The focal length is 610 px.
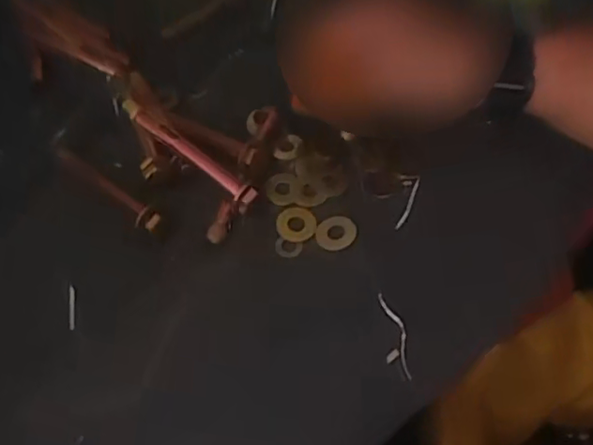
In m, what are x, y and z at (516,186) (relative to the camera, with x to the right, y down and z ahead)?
(0.144, -0.024, 0.400)

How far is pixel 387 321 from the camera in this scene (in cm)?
32.1

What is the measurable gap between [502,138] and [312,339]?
17.0 cm

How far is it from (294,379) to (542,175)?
0.682ft

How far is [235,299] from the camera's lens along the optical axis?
1.131 feet

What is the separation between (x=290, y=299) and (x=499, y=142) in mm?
163

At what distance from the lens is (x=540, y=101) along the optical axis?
35.0 cm

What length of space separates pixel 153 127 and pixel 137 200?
0.154ft

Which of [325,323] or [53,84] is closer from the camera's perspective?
[325,323]

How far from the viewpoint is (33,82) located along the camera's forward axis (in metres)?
0.458

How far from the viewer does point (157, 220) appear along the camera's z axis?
357mm

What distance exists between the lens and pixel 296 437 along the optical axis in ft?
1.005

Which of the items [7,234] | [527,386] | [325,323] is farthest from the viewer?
[527,386]

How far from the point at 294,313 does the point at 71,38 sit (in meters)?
0.301

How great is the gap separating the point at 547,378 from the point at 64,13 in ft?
1.598

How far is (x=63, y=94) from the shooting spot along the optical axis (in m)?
0.445

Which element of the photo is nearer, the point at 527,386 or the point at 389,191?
the point at 389,191

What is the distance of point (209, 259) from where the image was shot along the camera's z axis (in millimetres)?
354

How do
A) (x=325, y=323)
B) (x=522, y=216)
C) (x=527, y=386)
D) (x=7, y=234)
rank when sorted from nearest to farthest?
(x=325, y=323)
(x=7, y=234)
(x=522, y=216)
(x=527, y=386)

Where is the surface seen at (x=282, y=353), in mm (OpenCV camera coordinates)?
(-7, 71, 330)

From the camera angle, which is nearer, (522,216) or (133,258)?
(133,258)

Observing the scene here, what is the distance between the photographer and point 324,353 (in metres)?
0.322

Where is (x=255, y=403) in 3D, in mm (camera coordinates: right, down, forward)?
(-21, 95, 319)
